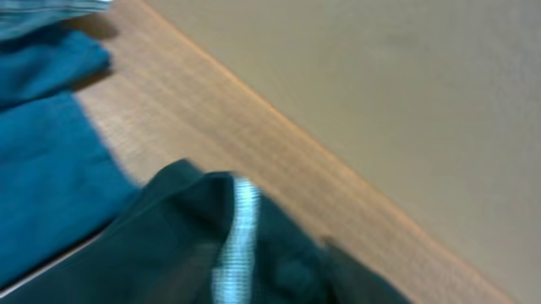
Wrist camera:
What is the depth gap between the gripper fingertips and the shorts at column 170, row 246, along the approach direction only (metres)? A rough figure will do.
0.04 metres from the fingertips.
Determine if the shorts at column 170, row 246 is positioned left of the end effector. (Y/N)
Y
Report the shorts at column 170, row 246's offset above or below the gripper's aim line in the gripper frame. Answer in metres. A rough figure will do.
Move the gripper 0.04 metres down.
